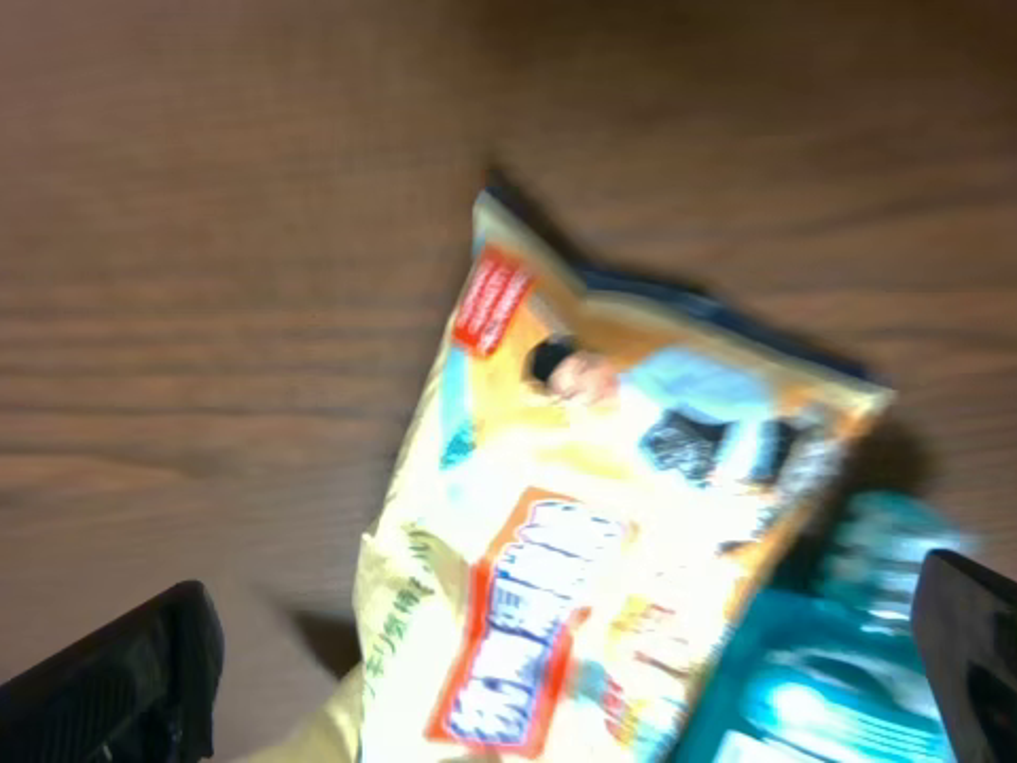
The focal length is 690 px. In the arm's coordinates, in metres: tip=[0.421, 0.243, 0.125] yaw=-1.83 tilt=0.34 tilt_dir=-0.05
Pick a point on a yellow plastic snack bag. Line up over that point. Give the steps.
Yellow plastic snack bag: at (630, 437)
Spot straight below the gripper: (573, 478)
Offset right in the image ≈ 0.015 m
Offset up in the image ≈ 0.009 m
Image right, in the arm's axes = (cos(yaw), sin(yaw)) = (cos(-1.83), sin(-1.83)) = (-0.256, -0.967)
Image up, in the arm's axes = (-sin(yaw), cos(yaw)) = (0.967, -0.256)
Move = offset right · image right + offset up · image up = 0.015 · (-0.256, -0.967) + 0.009 · (0.967, -0.256) = (0.005, -0.017) m
New position = tip + move = (0.421, 0.243) + (0.005, -0.017) = (0.426, 0.226) m
Length of the move = √(0.005² + (-0.017)²) = 0.018 m
Lined up before the move (within 0.02 m)? 0.018 < 0.02, so yes
